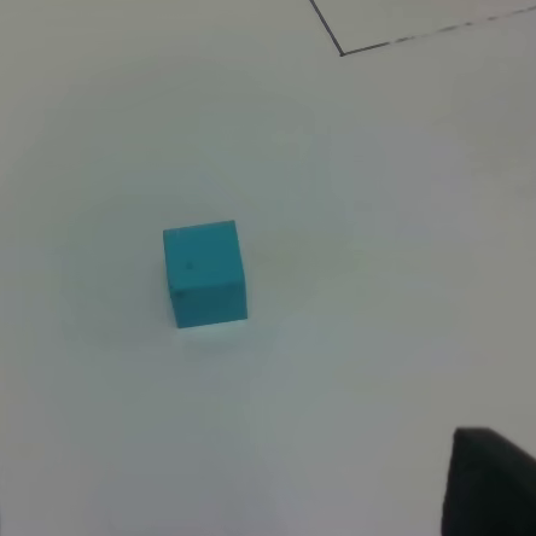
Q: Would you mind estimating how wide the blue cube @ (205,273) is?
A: I'd estimate 3.9 centimetres.
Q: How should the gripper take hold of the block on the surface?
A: Grasp it by two opposite sides.
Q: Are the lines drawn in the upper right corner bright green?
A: No, they are dark.
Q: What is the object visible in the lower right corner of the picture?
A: It appears to be a dark finger of the gripper.
